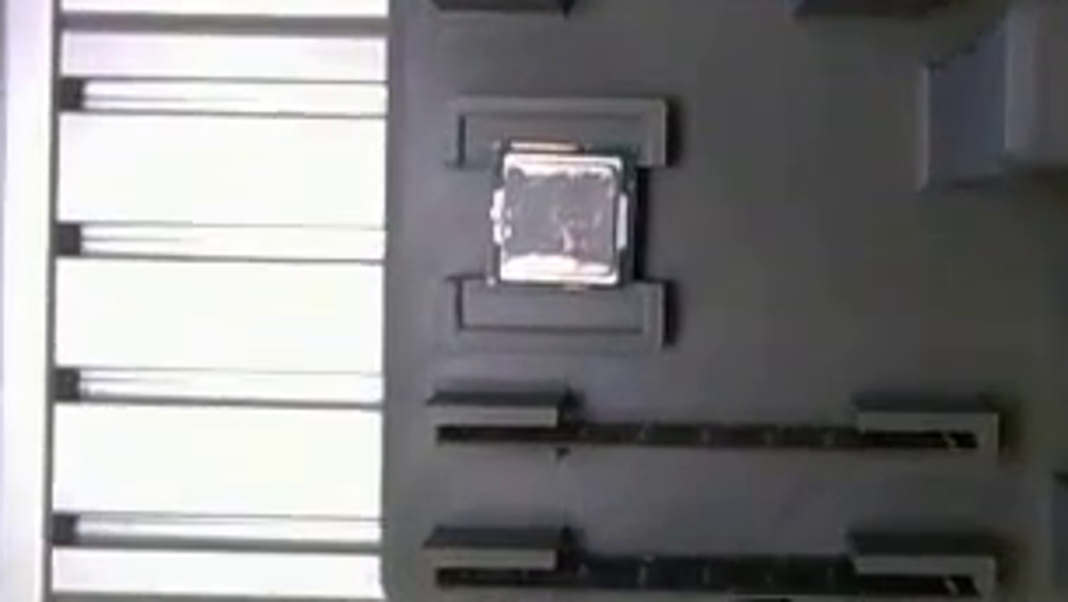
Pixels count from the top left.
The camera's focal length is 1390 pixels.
the small silvery chip at pixel (x=562, y=201) camera range - 35 centimeters
the small silvery chip at pixel (x=562, y=201)_width - 3 centimeters
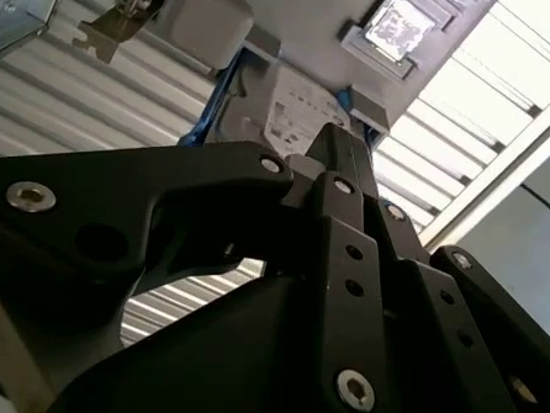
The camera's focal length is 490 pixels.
the small silvery chip at pixel (x=398, y=27) camera range - 33 centimeters
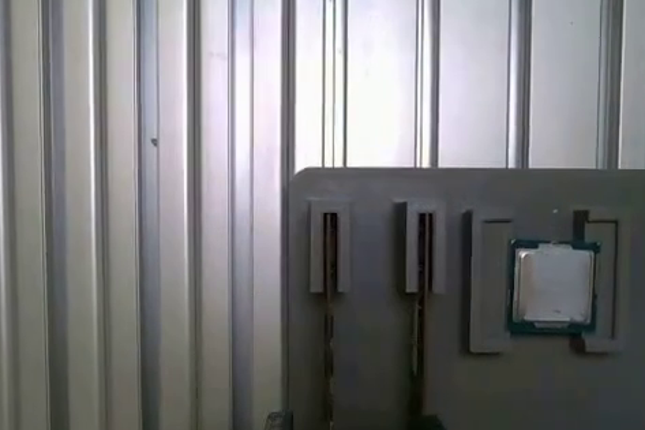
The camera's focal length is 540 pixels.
the square silvery processor chip at pixel (x=552, y=298) camera range - 21 centimeters
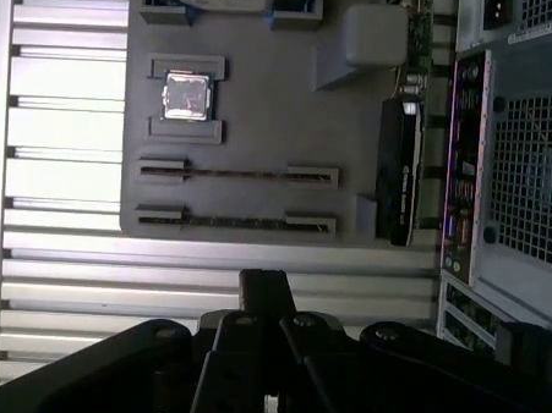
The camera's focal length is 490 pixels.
the small silvery chip at pixel (x=186, y=97) camera range - 35 centimeters
